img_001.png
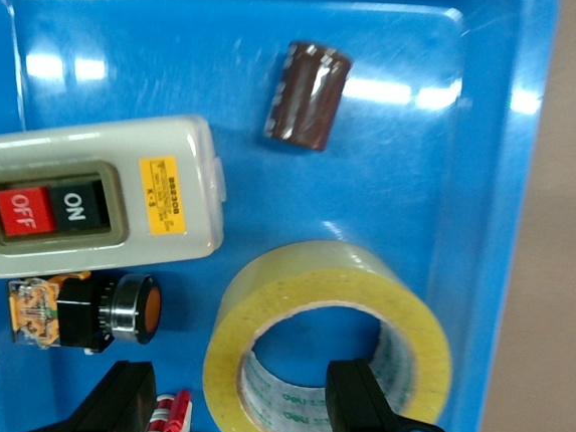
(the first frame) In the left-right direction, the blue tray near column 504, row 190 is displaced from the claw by 12 cm to the right.
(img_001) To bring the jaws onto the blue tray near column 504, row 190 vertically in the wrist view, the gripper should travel 8 cm up.
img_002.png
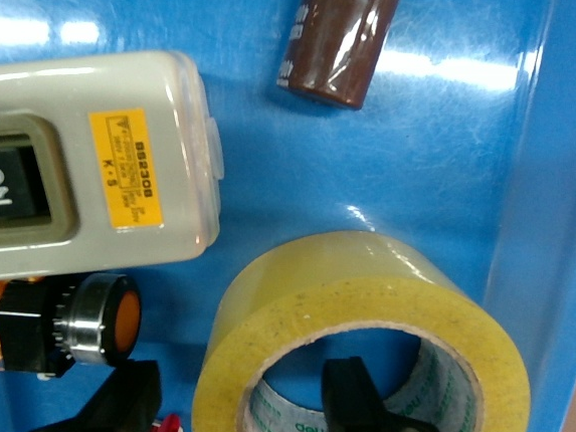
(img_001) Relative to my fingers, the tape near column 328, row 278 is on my right.
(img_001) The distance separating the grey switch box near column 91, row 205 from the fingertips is 9 cm.
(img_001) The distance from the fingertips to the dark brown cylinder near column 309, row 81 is 13 cm.
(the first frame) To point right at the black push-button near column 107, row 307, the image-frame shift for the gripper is up.
